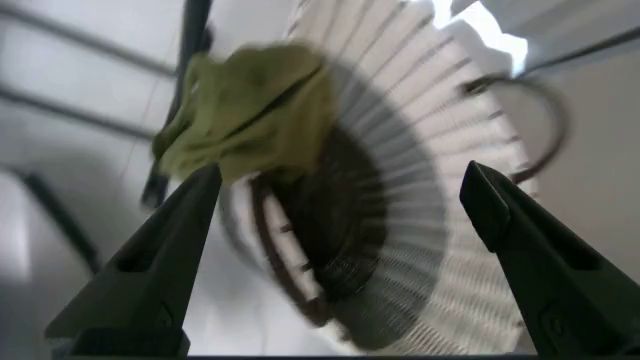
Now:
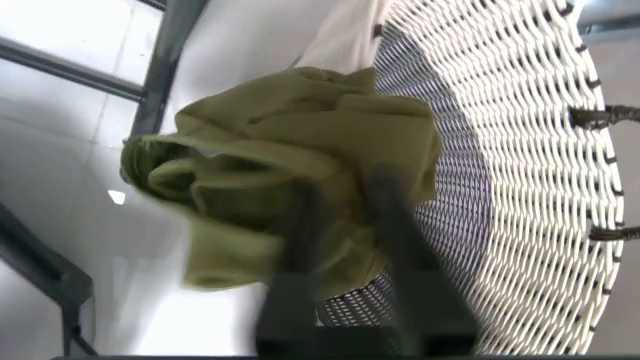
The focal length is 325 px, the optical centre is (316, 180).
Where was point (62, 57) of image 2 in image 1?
[104, 112]
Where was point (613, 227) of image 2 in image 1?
[518, 168]
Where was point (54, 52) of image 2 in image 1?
[99, 108]
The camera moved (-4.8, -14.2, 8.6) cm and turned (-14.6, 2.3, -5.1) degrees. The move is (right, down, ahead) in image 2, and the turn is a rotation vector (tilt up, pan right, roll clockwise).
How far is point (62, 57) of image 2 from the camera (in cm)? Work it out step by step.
Same point in image 1: (104, 112)
Lens distortion: small
Without the rotation = (104, 112) rotated by (14.6, -2.3, 5.1) degrees = (73, -8)
Parallax in y = -8 - 57 = -65 px
Pixels from centre = -8 - 180 = -188 px
Depth = (focal length · move down - pixels from centre · move ahead) / parallax = (325 · (-14.2) - (-188) · 8.6) / (-65) = (-4615 - (-1616.8)) / (-65) = -2998.2 / (-65) = 46.1 cm
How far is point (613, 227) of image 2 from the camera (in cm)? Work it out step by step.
Same point in image 1: (518, 168)
Lens distortion: small
Without the rotation = (518, 168) rotated by (14.6, -2.3, 5.1) degrees = (511, 102)
Parallax in y = 102 - 227 = -125 px
Pixels from centre = 102 - 180 = -78 px
Depth = (focal length · move down - pixels from centre · move ahead) / parallax = (325 · (-14.2) - (-78) · 8.6) / (-125) = (-4615 - (-670.8)) / (-125) = -3944.2 / (-125) = 31.6 cm
